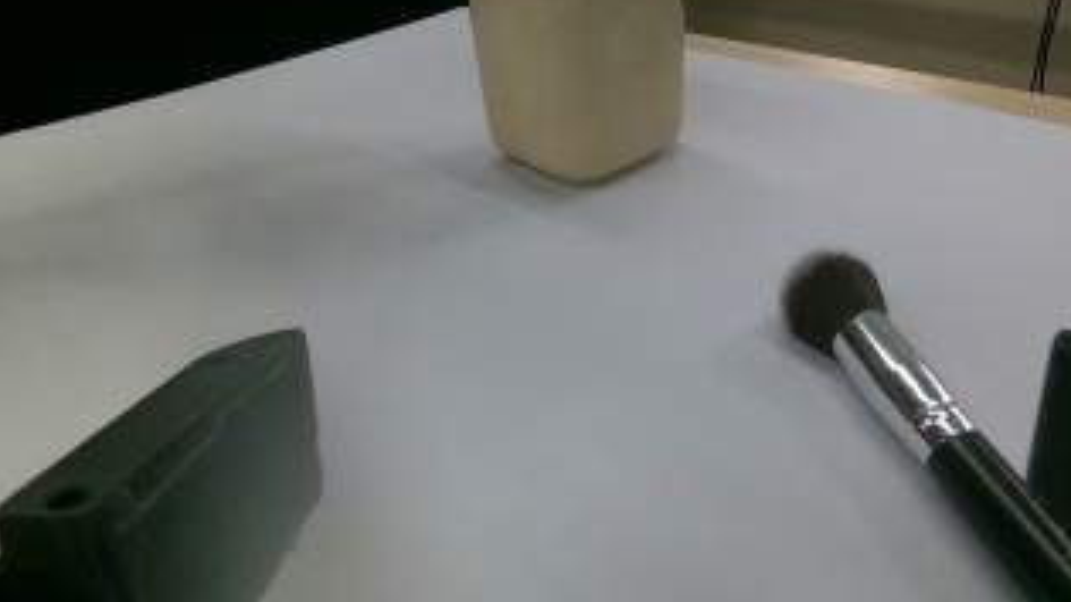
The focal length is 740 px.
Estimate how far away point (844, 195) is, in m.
0.33
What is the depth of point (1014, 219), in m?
0.30
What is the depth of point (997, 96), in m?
0.47
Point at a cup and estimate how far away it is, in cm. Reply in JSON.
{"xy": [579, 42], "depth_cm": 31.1}
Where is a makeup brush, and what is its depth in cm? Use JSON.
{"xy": [906, 392], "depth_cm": 20.1}
